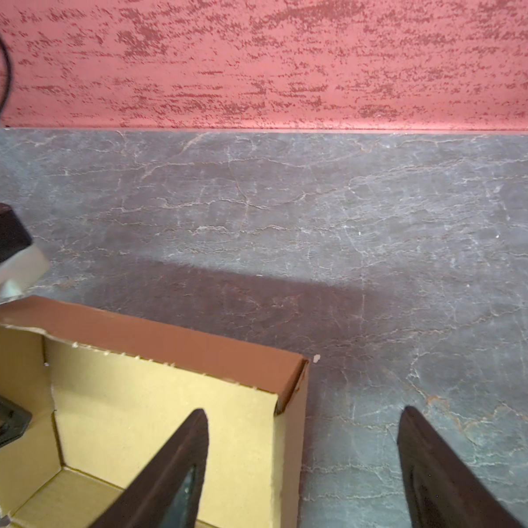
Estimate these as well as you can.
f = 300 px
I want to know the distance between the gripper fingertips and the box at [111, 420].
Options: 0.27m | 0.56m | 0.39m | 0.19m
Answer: 0.19m
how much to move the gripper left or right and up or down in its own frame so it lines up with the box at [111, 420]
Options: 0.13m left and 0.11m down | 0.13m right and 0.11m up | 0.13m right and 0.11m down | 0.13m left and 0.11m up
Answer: 0.13m left and 0.11m down
